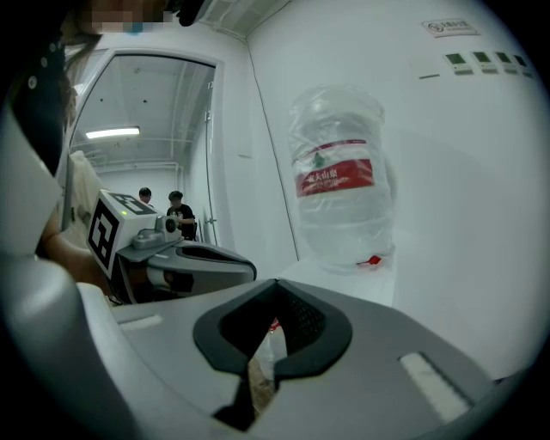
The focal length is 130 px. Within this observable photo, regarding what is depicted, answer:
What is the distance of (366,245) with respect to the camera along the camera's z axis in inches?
9.75

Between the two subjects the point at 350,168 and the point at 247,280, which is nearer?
the point at 247,280

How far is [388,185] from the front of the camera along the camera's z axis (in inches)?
9.36

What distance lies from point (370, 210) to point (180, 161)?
4.813m

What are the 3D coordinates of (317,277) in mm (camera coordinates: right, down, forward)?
(102, 155, 306)

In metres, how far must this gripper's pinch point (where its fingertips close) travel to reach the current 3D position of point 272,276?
0.827

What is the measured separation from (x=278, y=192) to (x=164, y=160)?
14.462 feet

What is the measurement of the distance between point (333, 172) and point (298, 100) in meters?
0.196

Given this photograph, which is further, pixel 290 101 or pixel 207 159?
pixel 207 159

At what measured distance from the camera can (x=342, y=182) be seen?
23.6 centimetres

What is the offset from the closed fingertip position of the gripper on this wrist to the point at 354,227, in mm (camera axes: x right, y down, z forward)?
(165, -31, 137)

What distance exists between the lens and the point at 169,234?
127 mm

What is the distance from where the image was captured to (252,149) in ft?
2.792

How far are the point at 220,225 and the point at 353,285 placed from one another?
69.0cm

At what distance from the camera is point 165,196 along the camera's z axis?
3199mm

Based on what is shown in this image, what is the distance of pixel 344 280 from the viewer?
0.879 ft

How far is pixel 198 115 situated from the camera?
2.242m

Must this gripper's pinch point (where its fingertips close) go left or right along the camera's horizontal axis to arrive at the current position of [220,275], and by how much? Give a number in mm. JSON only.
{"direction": "left", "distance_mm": 40}

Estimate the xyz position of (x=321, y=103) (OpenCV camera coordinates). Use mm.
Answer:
(93, -239, 214)

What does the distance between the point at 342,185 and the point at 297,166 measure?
0.125 metres

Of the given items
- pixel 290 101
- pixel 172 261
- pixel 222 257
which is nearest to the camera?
pixel 172 261

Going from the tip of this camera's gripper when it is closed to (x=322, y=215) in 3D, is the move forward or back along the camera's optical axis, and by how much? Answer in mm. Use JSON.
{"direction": "forward", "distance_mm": 168}

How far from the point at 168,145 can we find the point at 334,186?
4518 millimetres

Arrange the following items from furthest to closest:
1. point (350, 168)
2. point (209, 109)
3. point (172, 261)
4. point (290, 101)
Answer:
point (209, 109) → point (290, 101) → point (350, 168) → point (172, 261)

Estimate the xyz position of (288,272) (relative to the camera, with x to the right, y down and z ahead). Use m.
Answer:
(0.031, 0.166, 0.363)

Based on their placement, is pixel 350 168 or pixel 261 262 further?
pixel 261 262

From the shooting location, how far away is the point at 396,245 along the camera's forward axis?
33.6 cm
